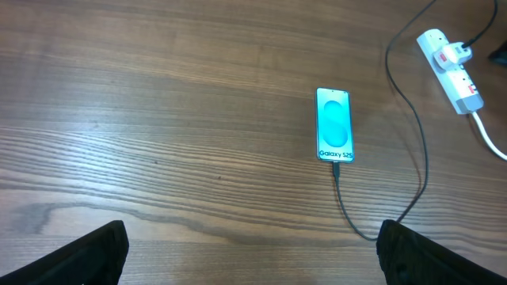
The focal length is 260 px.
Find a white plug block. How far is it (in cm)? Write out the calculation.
Position in the image: (460, 88)
Edges: (438, 78), (461, 65)
Apparent size = sqrt((461 - 438)^2 + (78 - 65)^2) = 26 px
Physical size ≈ 5.5 cm
Distance = focal length * physical size / apparent size = 260 * 5.5 / 26 = 55.0 cm
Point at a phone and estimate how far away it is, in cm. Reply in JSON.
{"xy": [335, 139], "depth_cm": 47.9}
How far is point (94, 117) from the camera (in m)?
0.412
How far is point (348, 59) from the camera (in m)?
0.544
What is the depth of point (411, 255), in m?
0.076
